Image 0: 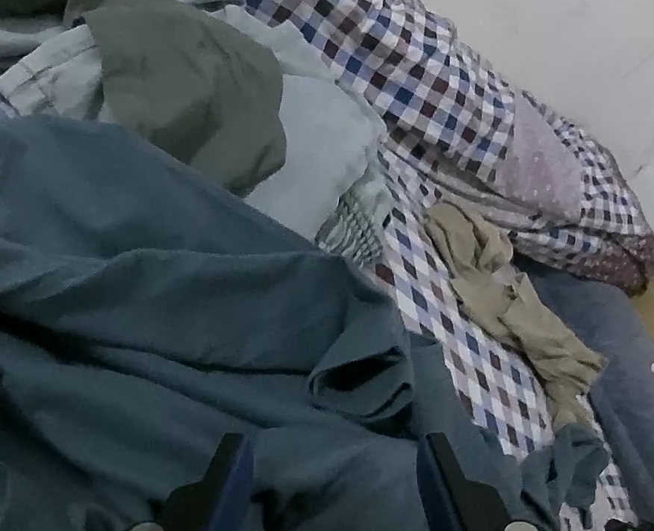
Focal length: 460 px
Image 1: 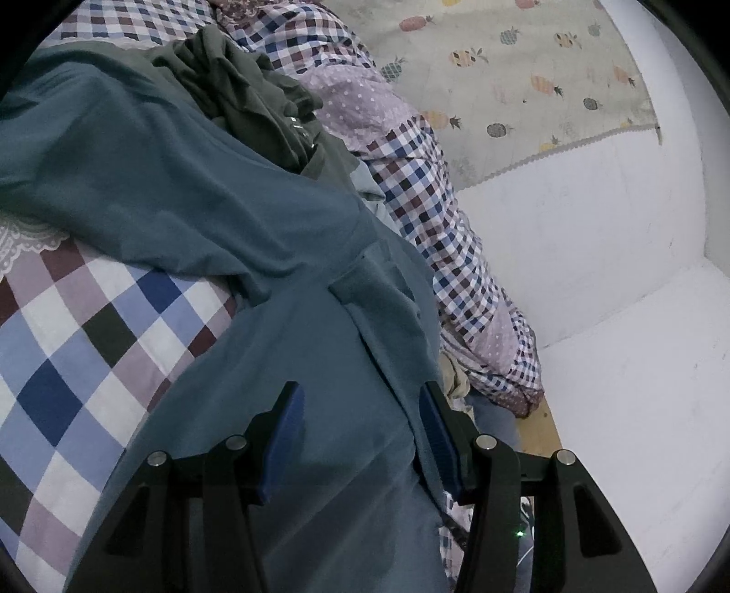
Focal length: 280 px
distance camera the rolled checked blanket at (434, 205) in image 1 0.628 m
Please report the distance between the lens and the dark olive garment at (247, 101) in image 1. 0.196 m
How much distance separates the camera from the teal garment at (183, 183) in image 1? 0.146 m
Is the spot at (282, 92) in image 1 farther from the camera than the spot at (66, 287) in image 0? Yes
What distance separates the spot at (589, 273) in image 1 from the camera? 1.138 m
